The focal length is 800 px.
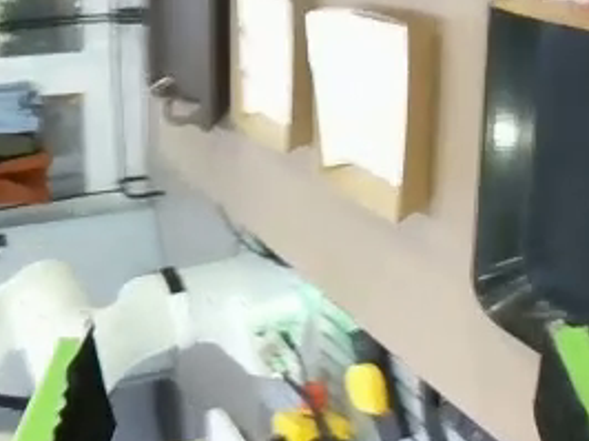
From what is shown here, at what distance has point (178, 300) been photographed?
1.101 metres

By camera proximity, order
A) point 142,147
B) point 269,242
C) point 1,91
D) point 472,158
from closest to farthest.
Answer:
point 472,158, point 269,242, point 1,91, point 142,147

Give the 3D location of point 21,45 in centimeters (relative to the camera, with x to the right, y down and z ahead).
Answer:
(-149.5, -92.7, 412.6)

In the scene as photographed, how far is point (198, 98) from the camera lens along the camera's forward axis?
100.3cm

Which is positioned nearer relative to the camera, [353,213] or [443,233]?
[443,233]

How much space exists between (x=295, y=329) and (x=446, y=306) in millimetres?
571

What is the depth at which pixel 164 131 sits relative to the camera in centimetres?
118.5

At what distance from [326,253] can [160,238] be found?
12.918ft

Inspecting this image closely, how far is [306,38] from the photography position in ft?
2.267

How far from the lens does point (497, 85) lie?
1.479 ft

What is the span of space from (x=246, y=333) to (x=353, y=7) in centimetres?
60.6

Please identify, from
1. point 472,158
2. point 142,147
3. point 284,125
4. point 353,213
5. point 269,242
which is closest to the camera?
point 472,158

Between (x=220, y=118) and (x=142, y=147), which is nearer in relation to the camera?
(x=220, y=118)

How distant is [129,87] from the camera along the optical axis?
442.2cm

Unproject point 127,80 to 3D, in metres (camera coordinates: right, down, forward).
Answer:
(-0.946, -0.775, 4.414)

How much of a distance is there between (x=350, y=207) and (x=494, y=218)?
8.86 inches

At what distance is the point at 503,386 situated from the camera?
534mm

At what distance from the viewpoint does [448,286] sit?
0.575 meters

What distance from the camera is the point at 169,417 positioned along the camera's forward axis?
16.259 ft

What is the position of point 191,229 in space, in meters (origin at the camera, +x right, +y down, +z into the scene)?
(-0.528, 0.050, 4.111)

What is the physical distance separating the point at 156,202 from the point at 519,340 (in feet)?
13.801

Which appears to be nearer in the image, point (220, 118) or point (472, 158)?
point (472, 158)

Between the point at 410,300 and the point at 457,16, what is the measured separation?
0.752ft
